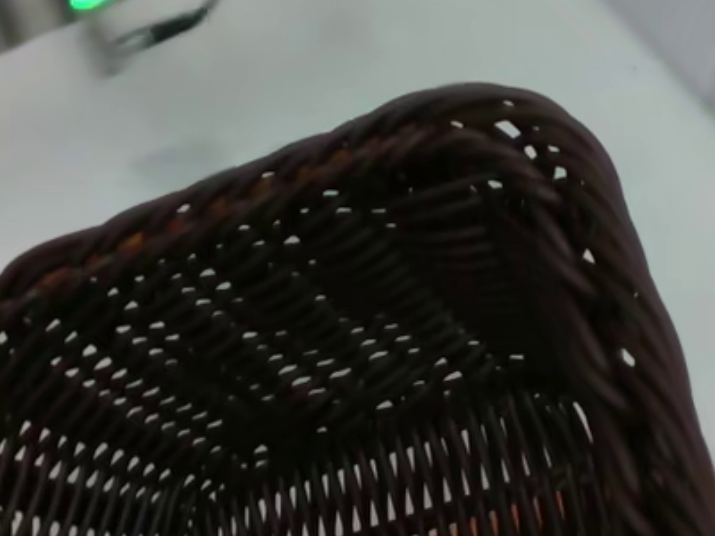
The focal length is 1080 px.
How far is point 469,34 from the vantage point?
747 millimetres

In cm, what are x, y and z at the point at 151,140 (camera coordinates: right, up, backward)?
(-12.1, 7.5, -64.6)

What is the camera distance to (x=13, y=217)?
1.941 feet

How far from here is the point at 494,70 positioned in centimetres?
72.4

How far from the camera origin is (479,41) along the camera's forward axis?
74.2 centimetres

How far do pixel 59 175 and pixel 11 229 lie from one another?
0.048m

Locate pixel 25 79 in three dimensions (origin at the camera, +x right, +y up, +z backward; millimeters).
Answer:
(-201, 115, -676)

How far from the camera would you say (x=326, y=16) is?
2.460 ft

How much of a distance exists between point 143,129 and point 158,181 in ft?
0.153

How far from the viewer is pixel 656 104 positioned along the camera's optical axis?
27.95 inches

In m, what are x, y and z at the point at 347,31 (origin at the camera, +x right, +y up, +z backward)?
(-0.007, 0.162, -0.740)

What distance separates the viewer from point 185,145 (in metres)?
0.644

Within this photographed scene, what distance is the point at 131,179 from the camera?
0.621 meters

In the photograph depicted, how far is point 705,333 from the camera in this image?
0.574 m

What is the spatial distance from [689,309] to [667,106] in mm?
181

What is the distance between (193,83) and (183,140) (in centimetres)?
5.6
